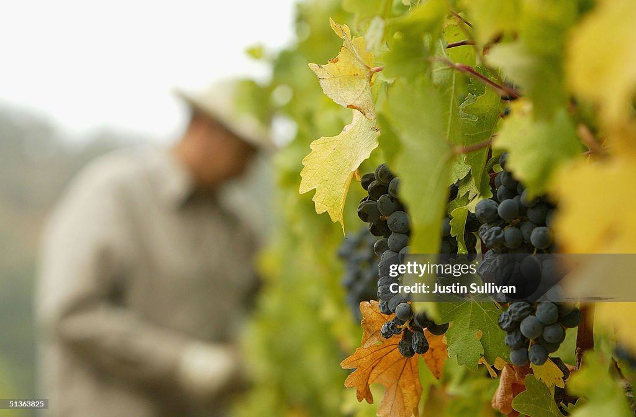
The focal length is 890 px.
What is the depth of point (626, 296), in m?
0.48
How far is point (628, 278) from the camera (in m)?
0.49
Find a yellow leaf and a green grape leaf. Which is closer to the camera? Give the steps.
Yellow leaf: pixel (337, 164), depth ≈ 70.8 cm
Green grape leaf: pixel (420, 158), depth ≈ 58.1 cm
Compare the depths: 58.1 < 70.8
Answer: green grape leaf
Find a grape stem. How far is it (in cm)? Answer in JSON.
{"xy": [481, 78], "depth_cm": 64.8}
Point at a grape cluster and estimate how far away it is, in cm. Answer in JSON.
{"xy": [394, 253], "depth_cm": 69.1}
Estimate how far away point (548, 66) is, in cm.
55.5
